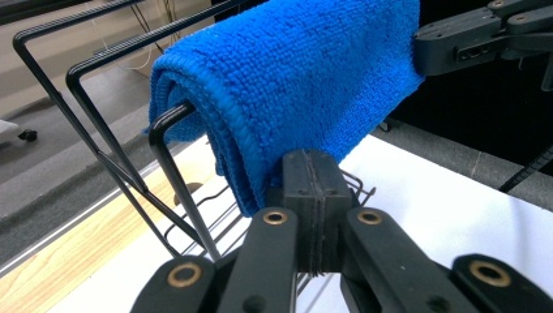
Depth to point column 115, row 85, please.
Answer: 1.721 m
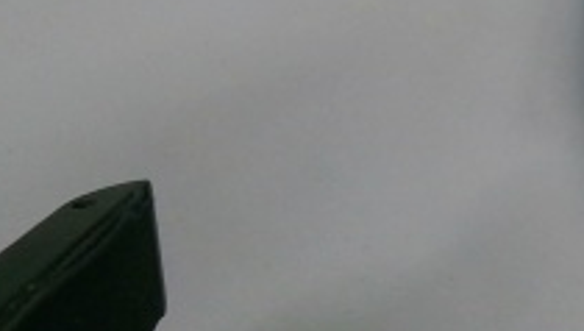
Depth to point column 315, row 240, please.
Answer: 0.144 m
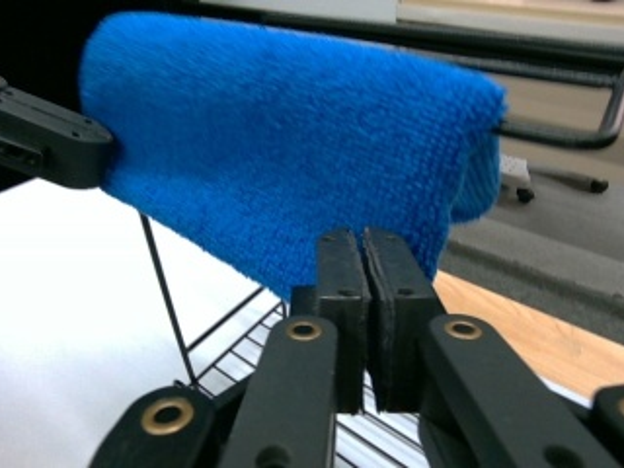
Depth to point column 359, row 330, please.
Answer: 0.074 m
